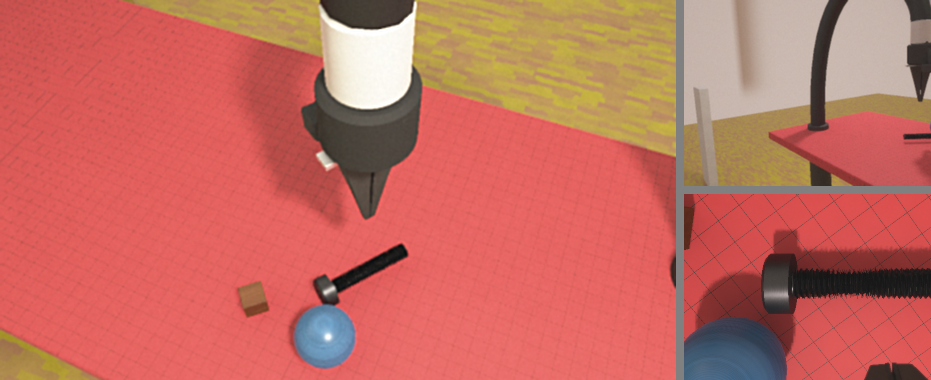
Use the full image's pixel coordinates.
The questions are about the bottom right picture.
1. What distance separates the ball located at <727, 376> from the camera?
Roughly 0.188 m
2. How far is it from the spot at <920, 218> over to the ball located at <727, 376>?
Roughly 0.150 m
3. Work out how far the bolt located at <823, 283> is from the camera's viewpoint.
Roughly 0.208 m
